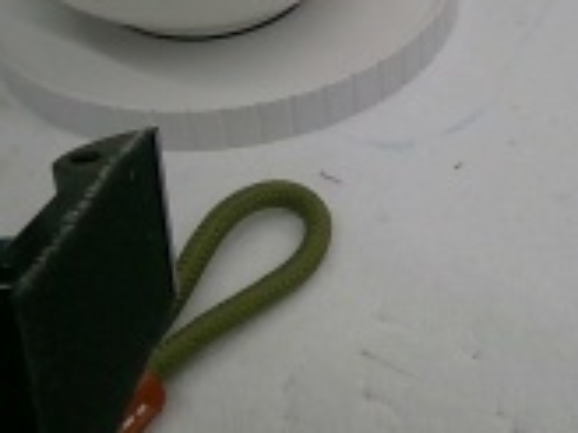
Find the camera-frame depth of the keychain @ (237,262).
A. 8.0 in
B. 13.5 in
A
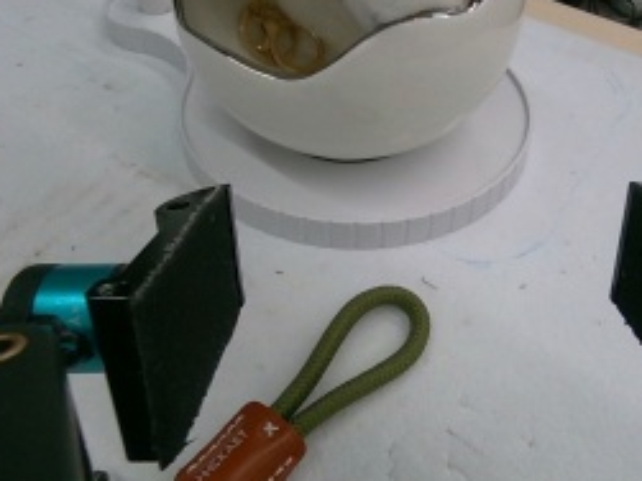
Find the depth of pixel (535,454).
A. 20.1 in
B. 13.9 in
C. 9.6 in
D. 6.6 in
D
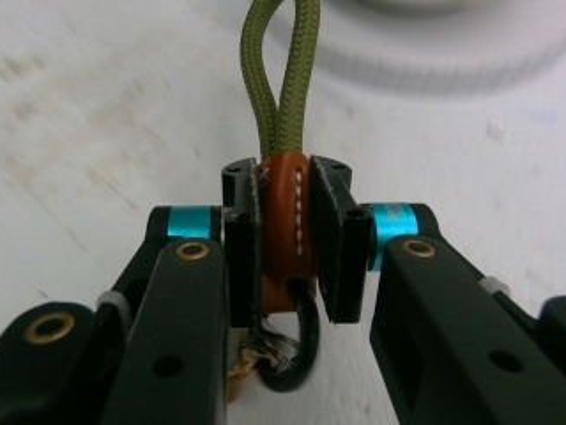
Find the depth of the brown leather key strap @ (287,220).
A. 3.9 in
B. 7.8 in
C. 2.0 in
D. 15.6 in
A
